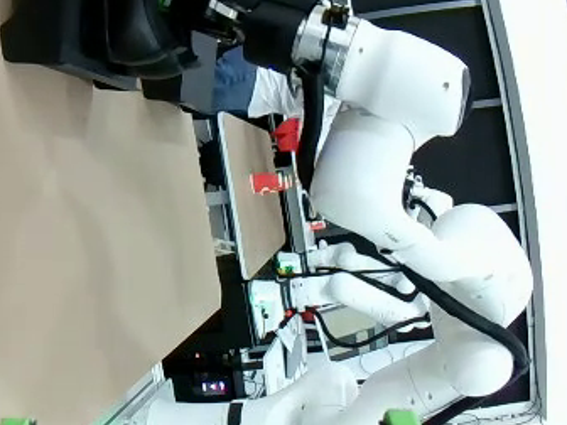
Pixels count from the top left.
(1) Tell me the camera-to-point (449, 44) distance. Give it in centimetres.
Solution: 451.2
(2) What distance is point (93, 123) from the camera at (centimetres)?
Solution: 74.2
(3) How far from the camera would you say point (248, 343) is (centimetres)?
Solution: 210.9
